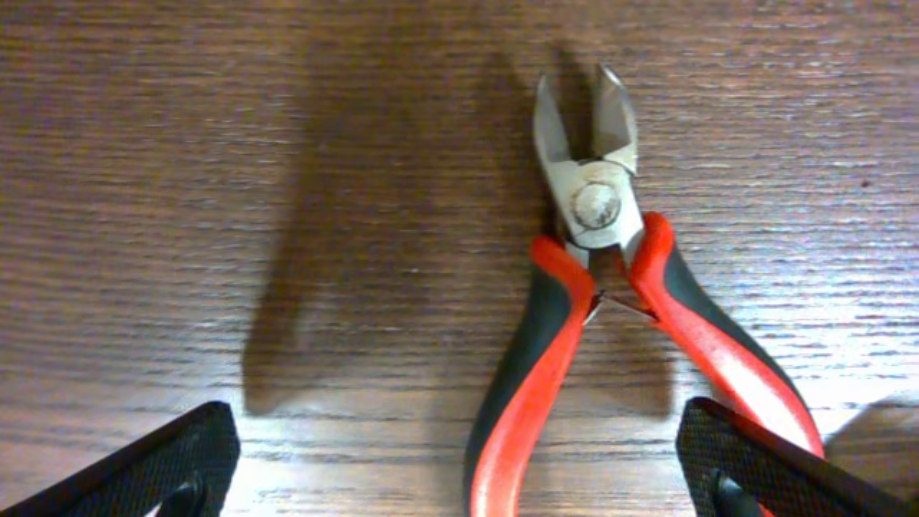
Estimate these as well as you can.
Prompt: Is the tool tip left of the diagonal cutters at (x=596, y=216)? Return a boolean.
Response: True

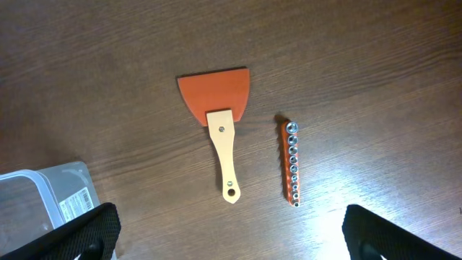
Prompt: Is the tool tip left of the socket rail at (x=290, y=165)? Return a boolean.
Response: True

